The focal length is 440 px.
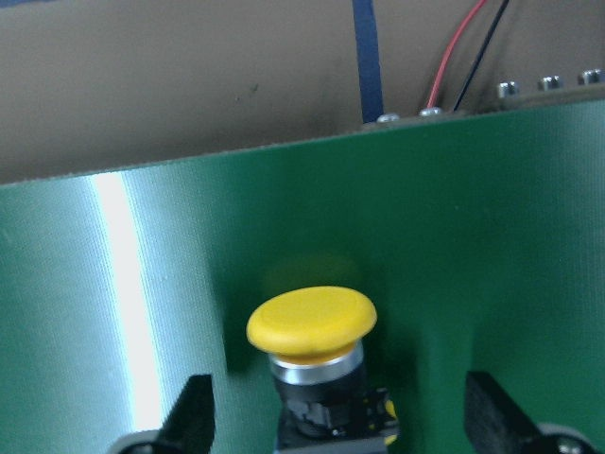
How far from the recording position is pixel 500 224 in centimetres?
15.0

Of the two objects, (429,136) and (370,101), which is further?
(370,101)

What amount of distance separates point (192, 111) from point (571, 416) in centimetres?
20.3

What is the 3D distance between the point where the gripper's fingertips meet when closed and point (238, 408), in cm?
3.7

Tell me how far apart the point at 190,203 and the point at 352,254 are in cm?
5.8

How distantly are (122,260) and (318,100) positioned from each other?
0.381 feet

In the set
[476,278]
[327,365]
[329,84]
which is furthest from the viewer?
[329,84]

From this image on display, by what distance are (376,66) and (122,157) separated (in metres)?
0.131

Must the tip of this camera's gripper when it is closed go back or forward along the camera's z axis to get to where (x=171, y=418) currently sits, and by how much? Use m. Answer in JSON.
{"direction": "back", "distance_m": 0.041}

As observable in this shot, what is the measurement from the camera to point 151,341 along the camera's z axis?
0.158 m

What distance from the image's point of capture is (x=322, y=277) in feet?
0.503

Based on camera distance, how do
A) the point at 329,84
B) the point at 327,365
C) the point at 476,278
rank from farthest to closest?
the point at 329,84 → the point at 476,278 → the point at 327,365

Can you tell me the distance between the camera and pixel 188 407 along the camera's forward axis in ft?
0.410

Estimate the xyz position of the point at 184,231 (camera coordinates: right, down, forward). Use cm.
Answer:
(-4.1, 0.1, 15.2)

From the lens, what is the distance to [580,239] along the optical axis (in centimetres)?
15.0

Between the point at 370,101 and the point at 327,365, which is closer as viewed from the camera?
the point at 327,365

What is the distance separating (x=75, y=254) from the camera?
15.4 cm

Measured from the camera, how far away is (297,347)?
0.422 ft

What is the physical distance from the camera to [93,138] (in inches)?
8.50

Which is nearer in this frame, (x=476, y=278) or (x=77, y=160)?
(x=476, y=278)

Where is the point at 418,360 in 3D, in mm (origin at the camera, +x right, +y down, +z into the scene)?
(40, 48, 156)

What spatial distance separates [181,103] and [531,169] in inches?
6.15

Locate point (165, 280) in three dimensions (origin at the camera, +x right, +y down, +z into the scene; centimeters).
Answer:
(-4.9, 1.9, 15.5)

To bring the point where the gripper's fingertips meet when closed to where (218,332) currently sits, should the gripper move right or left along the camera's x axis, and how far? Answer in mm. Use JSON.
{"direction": "left", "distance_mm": 42}

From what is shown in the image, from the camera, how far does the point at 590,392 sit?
6.15 inches

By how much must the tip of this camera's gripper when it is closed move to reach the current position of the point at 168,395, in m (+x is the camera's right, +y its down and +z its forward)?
(-0.061, 0.004, 0.000)

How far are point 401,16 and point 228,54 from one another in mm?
83
